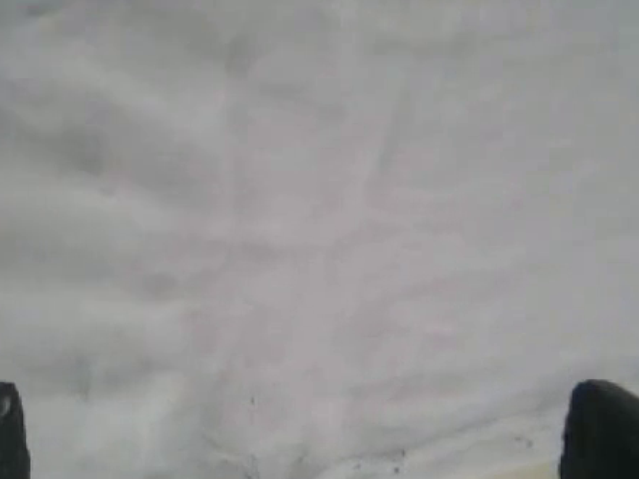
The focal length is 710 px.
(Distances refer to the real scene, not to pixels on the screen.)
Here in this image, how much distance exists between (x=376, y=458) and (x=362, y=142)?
9.7 cm

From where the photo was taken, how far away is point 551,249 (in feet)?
0.678

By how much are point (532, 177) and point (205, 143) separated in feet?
0.293

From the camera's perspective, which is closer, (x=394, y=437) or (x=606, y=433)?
(x=606, y=433)

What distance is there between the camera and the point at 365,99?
18.0 centimetres

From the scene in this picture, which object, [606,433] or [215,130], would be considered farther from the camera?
[215,130]

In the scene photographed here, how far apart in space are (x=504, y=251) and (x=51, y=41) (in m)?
0.130

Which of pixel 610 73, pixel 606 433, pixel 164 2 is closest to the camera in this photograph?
pixel 606 433

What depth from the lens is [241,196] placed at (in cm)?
18.2

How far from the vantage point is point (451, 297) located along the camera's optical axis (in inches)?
8.08

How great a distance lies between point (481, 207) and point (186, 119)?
0.083m

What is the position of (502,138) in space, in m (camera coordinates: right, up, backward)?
(0.048, 0.027, -0.192)

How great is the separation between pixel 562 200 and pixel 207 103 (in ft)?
0.333

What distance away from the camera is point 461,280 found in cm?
20.4

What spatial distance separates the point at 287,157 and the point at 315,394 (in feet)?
0.232

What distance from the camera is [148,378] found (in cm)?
19.4

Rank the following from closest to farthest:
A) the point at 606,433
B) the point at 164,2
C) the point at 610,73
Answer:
the point at 606,433, the point at 164,2, the point at 610,73

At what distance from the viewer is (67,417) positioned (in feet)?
0.636

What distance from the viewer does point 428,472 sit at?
22.4 centimetres

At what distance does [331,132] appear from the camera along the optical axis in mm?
181

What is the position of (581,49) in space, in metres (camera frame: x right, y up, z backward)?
(0.067, 0.049, -0.188)

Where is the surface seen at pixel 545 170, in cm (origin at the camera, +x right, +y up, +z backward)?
(6.1, 1.9, -19.7)

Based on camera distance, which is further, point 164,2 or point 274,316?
point 274,316
